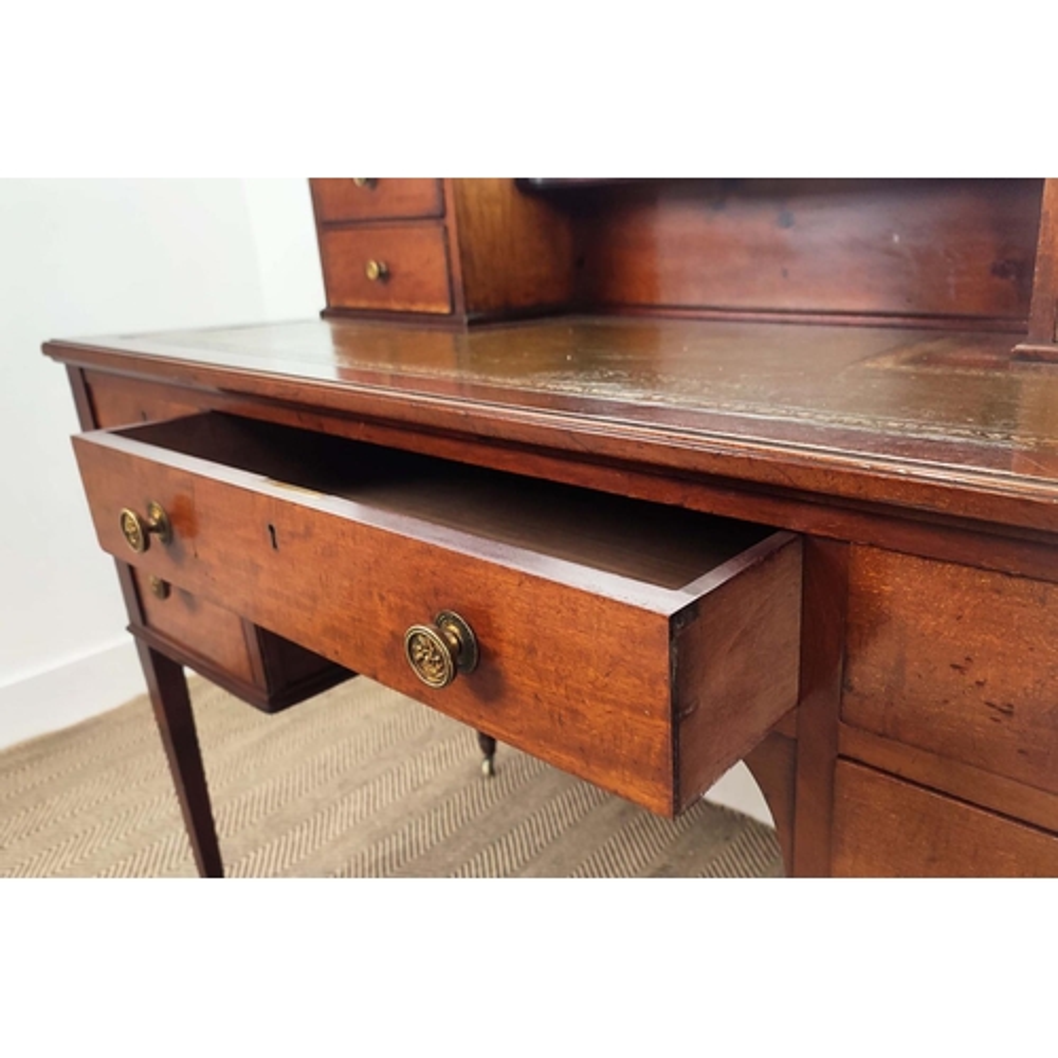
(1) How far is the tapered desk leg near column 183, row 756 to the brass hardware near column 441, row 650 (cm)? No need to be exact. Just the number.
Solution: 63
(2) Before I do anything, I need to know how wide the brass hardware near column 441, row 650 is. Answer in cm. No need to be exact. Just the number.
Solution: 4
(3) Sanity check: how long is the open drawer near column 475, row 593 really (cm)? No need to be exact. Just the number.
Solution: 48
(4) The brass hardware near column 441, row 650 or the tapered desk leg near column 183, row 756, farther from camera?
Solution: tapered desk leg
